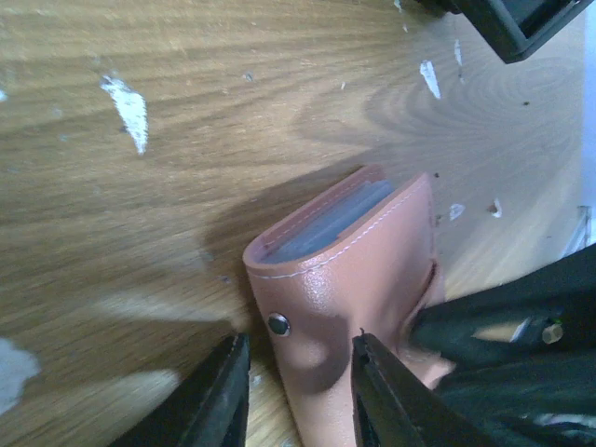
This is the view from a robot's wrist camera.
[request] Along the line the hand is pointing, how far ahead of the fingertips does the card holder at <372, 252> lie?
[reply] 0.016 m
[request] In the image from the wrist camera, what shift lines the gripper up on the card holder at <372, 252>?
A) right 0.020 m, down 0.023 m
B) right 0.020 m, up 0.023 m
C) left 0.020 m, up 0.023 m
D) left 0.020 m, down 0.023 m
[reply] B)
